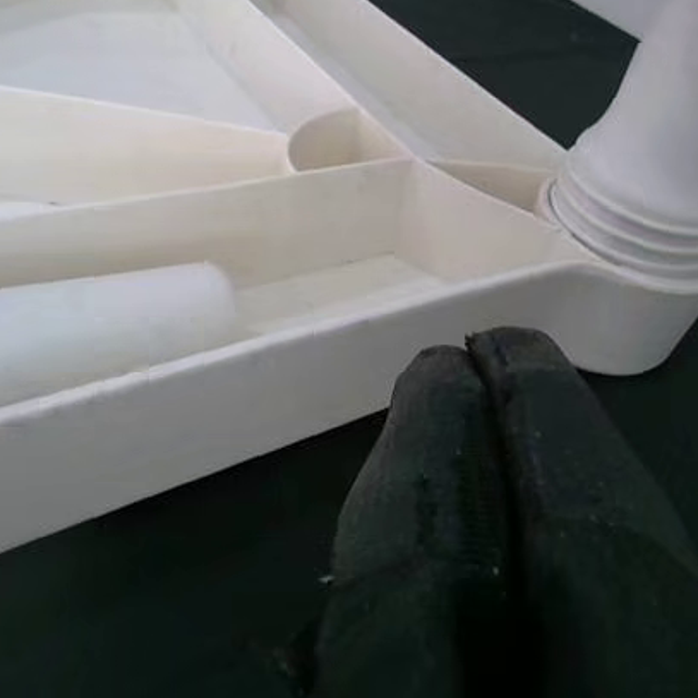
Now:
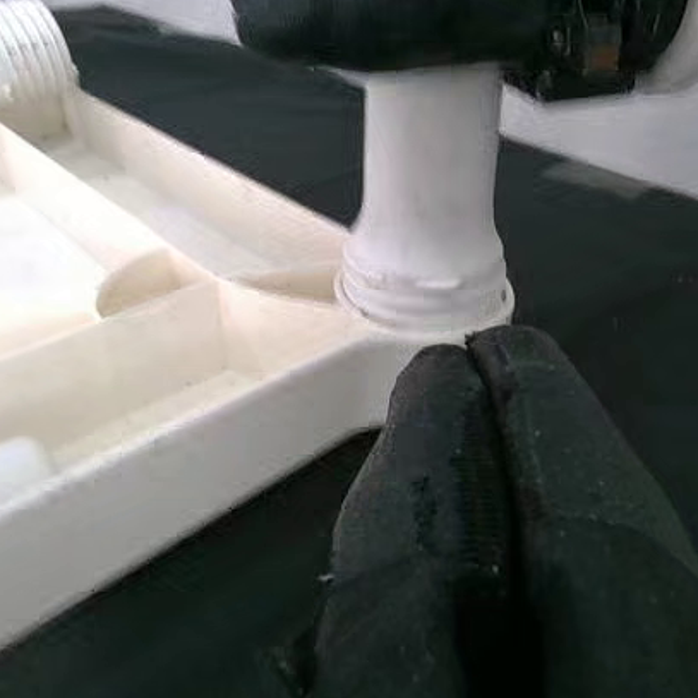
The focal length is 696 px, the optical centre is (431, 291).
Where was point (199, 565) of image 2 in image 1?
hidden
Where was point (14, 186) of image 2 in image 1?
[177, 3]
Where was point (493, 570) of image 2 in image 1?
on the gripper
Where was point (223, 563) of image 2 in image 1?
hidden
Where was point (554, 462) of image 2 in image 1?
on the gripper
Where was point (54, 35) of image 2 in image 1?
out of view
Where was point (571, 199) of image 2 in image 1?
out of view
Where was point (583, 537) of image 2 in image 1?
on the gripper
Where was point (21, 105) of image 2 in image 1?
out of view
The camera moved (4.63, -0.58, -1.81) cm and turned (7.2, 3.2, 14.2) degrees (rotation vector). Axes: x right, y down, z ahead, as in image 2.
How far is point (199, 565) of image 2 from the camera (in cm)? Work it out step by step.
In image 1: hidden, so can't triangulate
Depth by eye ≈ 17.0 cm
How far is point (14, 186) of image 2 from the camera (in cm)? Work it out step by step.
In image 1: (177, 3)
Lens distortion: small
Without the rotation = (177, 3) rotated by (-7.2, -3.2, -14.2) degrees = (91, 168)
Shift in x = 91 − 14 = 77 px
Pixels from centre = 91 − 431 = -340 px
Depth = (focal length × move right − pixels from centre × move ahead) ÷ shift = (696 × 4.63 − (-340) × (-1.81)) ÷ 77 = (3222.48 − 615.4) ÷ 77 = 2607.08 ÷ 77 = 33.9 cm
